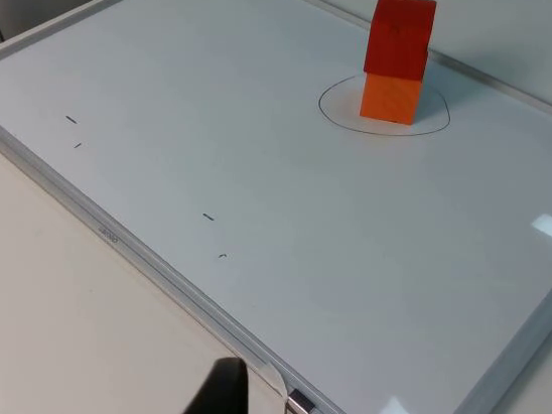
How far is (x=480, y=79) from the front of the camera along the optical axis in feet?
2.082

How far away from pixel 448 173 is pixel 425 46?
0.109 m

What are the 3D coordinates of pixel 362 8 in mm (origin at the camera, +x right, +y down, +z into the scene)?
(101, -232, 735)

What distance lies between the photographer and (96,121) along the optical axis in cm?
59.4

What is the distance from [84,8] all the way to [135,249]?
373 mm

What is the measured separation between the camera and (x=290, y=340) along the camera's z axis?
1.414 feet

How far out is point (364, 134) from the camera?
577mm

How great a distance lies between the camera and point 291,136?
1.888 ft

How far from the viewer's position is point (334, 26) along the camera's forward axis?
2.300 ft

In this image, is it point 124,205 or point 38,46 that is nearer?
point 124,205

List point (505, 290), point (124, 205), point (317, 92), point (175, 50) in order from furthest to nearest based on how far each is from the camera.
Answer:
point (175, 50)
point (317, 92)
point (124, 205)
point (505, 290)

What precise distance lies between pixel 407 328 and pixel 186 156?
0.821 feet

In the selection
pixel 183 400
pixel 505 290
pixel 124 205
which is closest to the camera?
pixel 183 400

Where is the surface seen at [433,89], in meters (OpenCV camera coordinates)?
(0.157, -0.118, 0.622)

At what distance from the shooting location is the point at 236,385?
0.099 metres

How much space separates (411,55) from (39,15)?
0.498 m

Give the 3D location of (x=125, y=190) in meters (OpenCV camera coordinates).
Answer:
(-0.129, -0.014, 0.531)

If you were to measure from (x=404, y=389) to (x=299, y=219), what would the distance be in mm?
163

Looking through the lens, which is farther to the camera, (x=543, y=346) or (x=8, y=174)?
(x=8, y=174)

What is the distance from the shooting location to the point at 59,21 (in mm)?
708

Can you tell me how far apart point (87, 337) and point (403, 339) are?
0.224m

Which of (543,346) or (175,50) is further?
(175,50)

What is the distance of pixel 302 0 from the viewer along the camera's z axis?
74.0 cm
